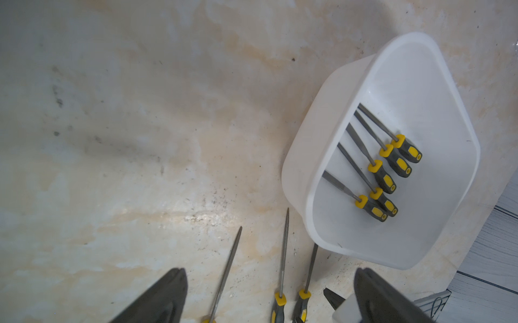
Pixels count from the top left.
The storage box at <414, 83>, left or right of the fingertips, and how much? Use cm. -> 13.6 cm right
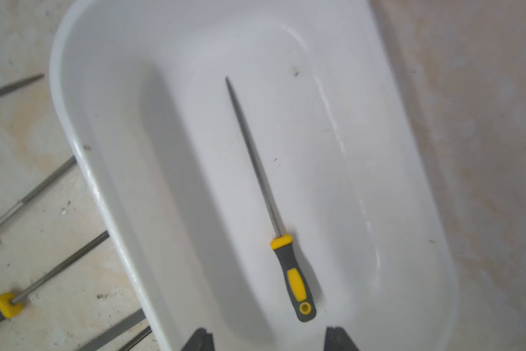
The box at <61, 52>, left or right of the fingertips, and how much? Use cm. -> 10.4 cm left
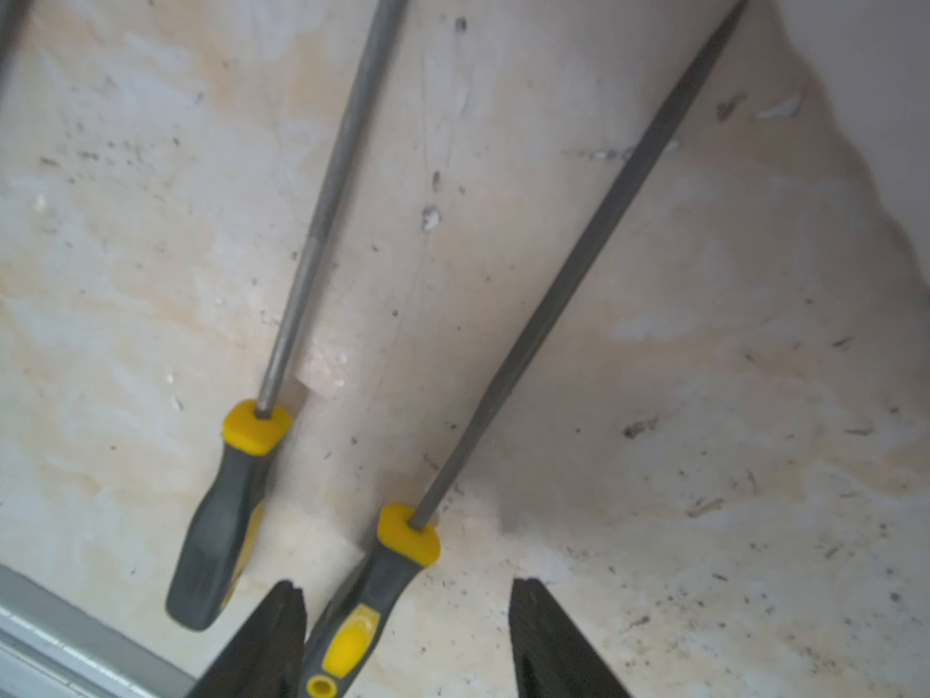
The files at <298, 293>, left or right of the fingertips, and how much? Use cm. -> 2.5 cm left
